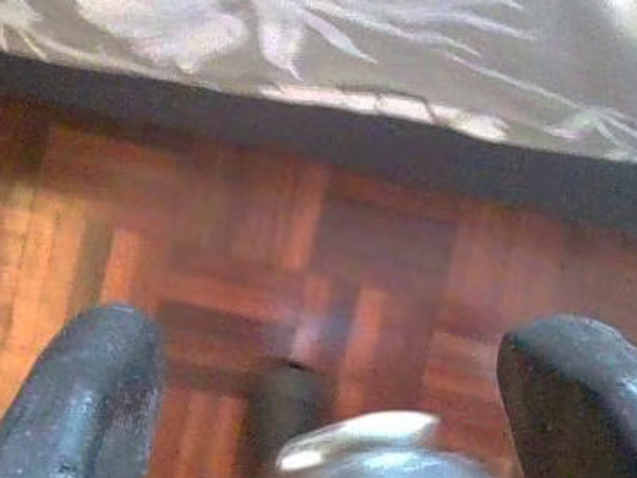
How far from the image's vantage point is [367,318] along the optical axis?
2.185 feet

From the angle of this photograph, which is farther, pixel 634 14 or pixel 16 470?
pixel 634 14

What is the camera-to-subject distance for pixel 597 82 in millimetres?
311

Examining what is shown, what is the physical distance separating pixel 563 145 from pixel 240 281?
345 millimetres

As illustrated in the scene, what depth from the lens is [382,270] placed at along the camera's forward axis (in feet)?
2.19

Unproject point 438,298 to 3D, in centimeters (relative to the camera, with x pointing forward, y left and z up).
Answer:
(67.0, -11.0, -5.7)

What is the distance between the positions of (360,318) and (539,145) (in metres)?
0.30

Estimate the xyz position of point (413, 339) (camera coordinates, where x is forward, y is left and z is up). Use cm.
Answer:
(67.1, -8.7, -9.6)

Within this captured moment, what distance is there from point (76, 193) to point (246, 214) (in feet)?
0.52

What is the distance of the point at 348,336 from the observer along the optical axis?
66.3cm

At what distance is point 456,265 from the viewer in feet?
2.20

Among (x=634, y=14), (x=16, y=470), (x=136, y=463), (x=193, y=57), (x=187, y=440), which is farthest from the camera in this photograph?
(x=187, y=440)

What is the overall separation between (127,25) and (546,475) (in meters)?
0.32

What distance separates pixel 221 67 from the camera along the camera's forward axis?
1.222 feet

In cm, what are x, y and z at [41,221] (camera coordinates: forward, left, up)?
(64.1, 25.8, 1.6)

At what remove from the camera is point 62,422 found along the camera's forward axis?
6.5cm

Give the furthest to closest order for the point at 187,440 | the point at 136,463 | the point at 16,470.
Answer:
the point at 187,440 → the point at 136,463 → the point at 16,470

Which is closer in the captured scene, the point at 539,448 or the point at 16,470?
the point at 16,470

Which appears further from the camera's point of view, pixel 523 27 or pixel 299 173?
pixel 299 173

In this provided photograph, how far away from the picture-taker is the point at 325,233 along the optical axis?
26.15 inches

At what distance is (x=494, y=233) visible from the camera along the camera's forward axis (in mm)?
674

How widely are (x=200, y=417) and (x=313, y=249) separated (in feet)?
0.62

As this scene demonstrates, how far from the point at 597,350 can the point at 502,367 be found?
0.075 feet
